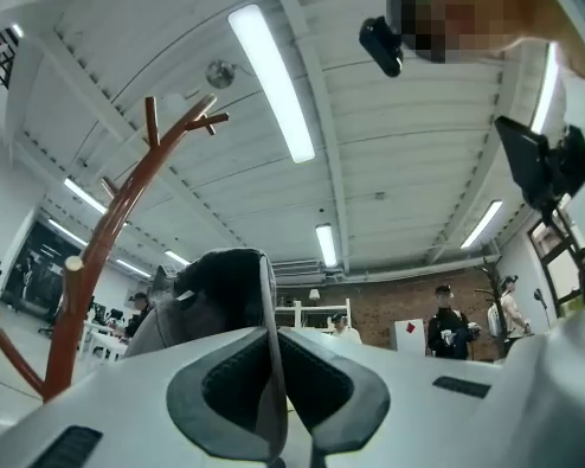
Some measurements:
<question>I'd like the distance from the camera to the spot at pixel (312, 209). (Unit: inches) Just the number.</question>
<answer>79.8</answer>
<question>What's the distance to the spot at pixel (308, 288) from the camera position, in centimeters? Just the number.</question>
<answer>329.9</answer>
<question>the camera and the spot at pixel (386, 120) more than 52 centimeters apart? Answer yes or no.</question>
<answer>Yes</answer>
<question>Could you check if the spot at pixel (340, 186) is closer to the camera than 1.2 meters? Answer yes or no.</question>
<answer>No</answer>
